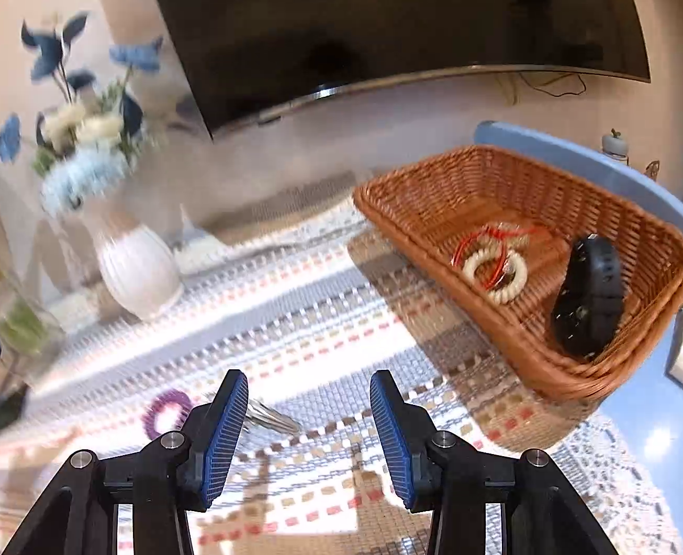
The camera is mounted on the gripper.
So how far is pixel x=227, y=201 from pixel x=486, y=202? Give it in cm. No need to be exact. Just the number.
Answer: 34
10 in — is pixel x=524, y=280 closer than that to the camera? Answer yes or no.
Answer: yes
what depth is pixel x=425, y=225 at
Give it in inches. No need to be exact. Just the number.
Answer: 13
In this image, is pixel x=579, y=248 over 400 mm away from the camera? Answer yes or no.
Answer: no
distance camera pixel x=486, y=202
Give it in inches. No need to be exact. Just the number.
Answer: 13
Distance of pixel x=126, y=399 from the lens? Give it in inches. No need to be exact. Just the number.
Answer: 10
